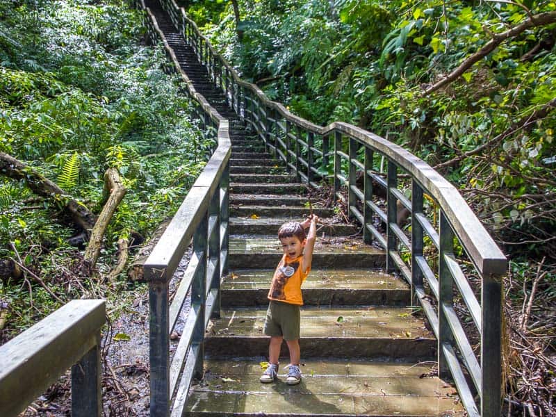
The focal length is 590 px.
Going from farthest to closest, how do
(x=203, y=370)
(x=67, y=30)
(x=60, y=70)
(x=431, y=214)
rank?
(x=67, y=30)
(x=60, y=70)
(x=431, y=214)
(x=203, y=370)

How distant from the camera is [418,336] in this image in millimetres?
3889

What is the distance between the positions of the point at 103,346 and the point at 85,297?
15.9 inches

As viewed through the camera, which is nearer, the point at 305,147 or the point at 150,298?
the point at 150,298

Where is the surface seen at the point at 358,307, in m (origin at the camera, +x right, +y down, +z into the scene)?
(0.62, 0.76, 4.52)

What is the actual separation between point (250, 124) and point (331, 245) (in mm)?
7664

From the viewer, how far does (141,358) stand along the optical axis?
3.85 meters

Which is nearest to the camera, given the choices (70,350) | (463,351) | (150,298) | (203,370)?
(70,350)

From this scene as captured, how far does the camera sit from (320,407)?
3219mm

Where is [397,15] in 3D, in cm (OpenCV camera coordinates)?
(169, -274, 838)

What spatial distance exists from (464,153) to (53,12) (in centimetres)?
1331

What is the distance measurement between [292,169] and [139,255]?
4464 mm

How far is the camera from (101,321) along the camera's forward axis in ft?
4.96

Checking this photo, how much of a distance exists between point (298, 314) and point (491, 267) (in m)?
1.33

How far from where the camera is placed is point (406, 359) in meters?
3.86

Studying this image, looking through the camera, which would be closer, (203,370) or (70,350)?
(70,350)

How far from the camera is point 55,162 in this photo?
7.31 meters

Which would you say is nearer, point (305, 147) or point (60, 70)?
point (305, 147)

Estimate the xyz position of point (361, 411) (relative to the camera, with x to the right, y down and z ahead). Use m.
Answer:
(0.45, 1.10, 3.18)

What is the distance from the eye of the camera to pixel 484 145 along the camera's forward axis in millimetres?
4625

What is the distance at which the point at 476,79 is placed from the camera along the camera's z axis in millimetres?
5812

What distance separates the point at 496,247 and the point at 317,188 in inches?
201

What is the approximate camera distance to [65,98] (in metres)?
7.97
